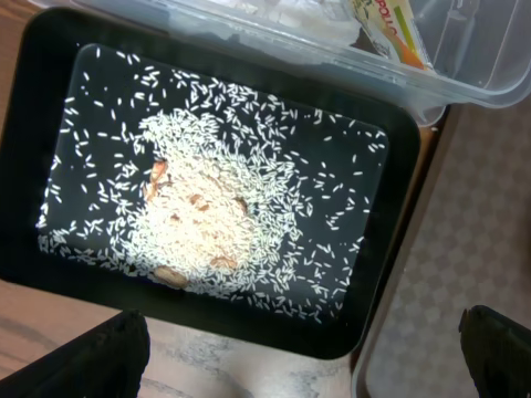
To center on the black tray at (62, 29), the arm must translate left.
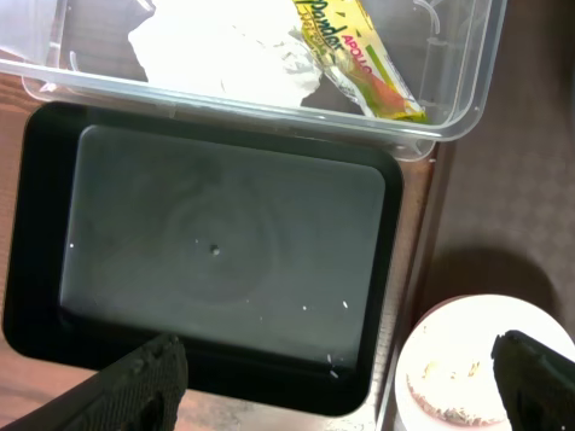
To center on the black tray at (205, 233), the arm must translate left.
